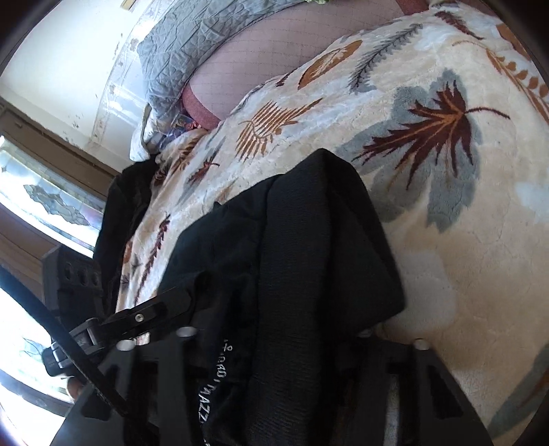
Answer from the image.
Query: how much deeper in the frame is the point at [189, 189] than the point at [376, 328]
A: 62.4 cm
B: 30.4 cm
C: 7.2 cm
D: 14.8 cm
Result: B
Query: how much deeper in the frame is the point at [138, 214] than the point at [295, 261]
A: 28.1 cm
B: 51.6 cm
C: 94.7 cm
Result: B
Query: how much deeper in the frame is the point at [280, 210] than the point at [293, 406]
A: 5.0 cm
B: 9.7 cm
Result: A
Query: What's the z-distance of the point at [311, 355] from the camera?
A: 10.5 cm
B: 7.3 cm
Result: B
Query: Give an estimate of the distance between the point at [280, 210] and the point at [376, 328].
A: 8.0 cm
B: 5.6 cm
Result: A
